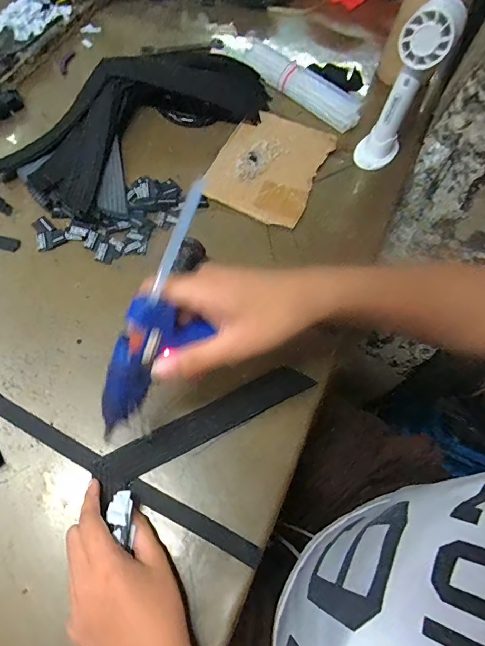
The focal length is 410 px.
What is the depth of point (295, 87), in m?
0.538
